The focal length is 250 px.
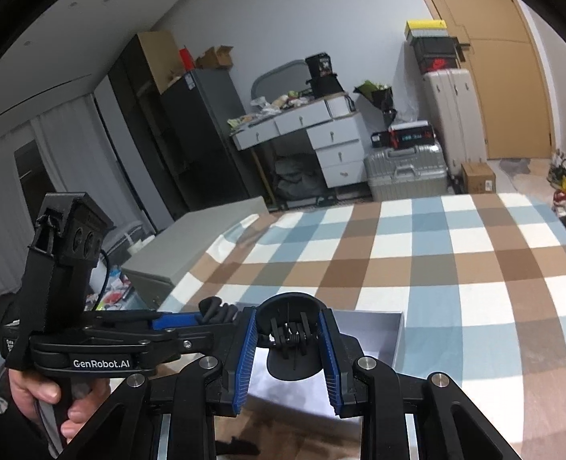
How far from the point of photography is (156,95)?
1.986 m

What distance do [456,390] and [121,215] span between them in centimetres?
360.6

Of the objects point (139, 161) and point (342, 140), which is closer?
point (342, 140)

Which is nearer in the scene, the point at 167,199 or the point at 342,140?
the point at 342,140

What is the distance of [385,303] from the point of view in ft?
0.863

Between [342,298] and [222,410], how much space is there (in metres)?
0.261

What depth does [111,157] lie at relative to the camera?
2580 millimetres

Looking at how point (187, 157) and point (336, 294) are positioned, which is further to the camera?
point (187, 157)

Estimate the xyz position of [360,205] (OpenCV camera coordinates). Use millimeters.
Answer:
(168, -54, 514)

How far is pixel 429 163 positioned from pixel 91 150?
3693 millimetres

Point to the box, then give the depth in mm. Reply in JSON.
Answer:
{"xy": [386, 329], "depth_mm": 186}

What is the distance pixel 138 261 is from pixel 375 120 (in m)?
1.823

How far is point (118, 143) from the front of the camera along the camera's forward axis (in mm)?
2471

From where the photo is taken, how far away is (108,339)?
0.343 feet

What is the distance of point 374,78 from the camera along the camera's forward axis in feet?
5.159

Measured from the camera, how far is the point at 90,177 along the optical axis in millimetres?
2492

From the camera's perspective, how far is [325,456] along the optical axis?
0.134 meters

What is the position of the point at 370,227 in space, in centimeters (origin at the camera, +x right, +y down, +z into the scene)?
(15.8, -0.7, 42.5)
